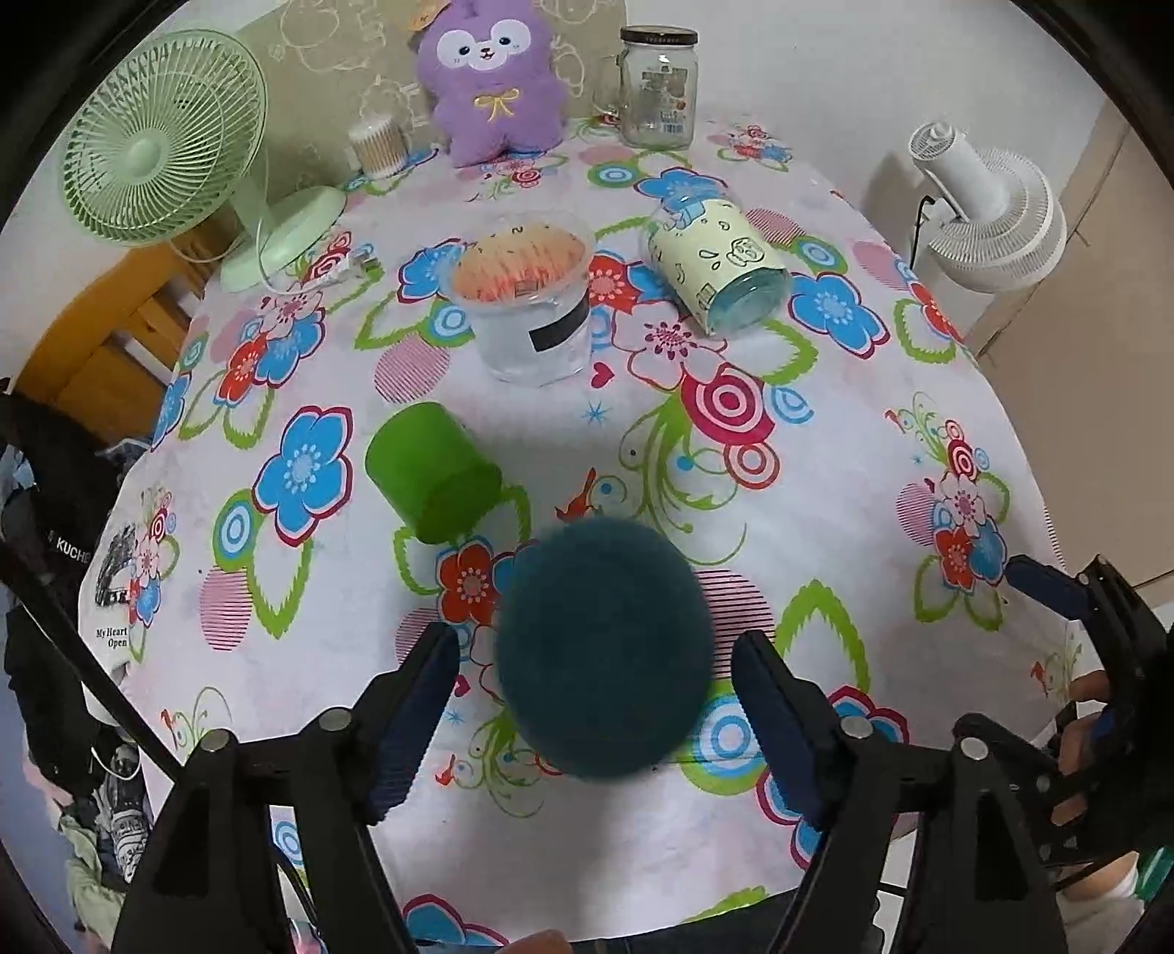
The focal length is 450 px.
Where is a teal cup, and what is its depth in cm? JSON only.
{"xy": [604, 650], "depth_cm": 9.1}
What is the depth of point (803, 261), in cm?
28.1
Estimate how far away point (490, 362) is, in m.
0.232
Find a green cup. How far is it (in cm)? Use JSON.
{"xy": [434, 478], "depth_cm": 18.1}
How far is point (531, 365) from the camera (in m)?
0.227
